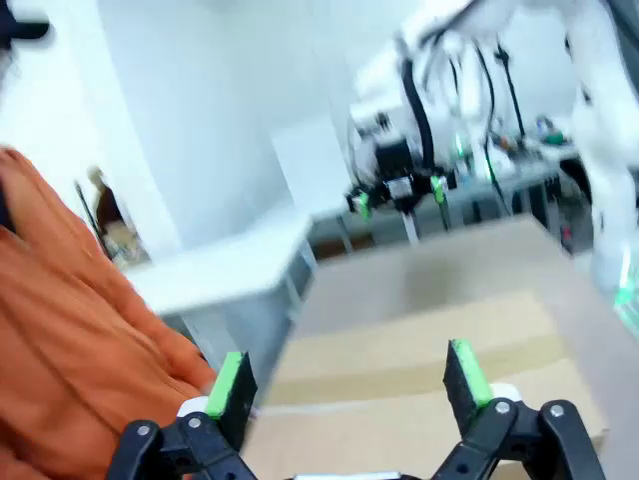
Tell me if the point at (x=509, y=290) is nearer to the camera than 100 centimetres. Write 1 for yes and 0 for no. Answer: 1
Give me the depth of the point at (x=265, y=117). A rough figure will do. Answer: Somewhere near 318 centimetres.
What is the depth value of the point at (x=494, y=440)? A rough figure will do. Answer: Estimated at 8 centimetres.
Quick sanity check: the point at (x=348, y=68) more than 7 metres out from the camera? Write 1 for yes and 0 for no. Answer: 0
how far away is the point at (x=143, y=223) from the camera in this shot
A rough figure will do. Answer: Maybe 180 centimetres.
